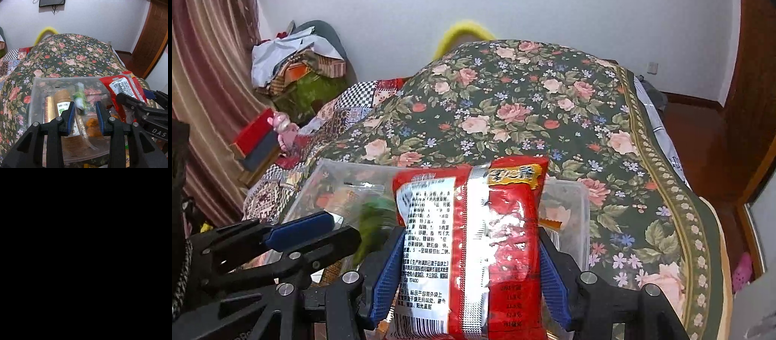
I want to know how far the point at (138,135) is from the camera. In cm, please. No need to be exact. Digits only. 4
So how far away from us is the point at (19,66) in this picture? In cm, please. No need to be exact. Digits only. 31
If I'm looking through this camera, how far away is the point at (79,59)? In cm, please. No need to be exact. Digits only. 42
